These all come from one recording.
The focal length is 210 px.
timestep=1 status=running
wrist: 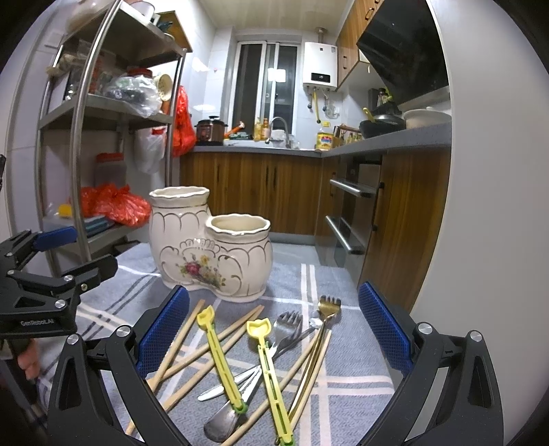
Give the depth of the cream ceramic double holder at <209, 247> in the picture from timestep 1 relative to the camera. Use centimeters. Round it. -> About 24 centimetres
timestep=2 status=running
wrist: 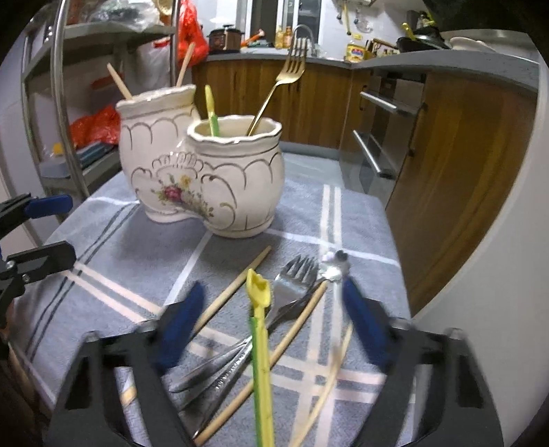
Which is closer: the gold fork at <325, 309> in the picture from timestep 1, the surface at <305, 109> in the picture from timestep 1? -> The gold fork at <325, 309> in the picture from timestep 1
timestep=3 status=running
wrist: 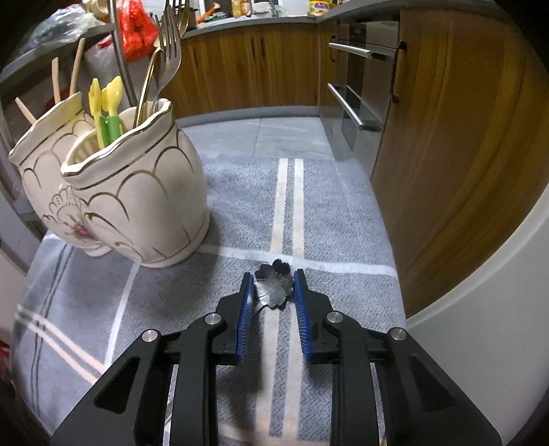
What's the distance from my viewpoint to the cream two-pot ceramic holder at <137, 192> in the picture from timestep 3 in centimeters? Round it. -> About 9 centimetres
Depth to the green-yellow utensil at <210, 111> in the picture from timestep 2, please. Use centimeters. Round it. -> About 17 centimetres
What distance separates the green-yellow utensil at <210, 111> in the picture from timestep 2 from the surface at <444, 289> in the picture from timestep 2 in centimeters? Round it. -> About 30 centimetres
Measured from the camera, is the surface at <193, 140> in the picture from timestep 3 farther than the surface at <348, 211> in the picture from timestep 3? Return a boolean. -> True
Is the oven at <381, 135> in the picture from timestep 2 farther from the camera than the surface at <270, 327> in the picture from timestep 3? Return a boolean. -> True
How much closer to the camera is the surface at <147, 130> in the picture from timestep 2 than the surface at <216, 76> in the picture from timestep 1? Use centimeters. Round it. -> 160 centimetres
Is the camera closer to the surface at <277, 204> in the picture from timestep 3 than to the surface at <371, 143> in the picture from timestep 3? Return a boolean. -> True
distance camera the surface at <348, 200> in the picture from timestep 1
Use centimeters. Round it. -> About 92 centimetres
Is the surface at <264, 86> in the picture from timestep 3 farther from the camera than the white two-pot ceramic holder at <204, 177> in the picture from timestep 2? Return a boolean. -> True
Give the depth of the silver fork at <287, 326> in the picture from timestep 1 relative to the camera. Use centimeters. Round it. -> About 22 centimetres
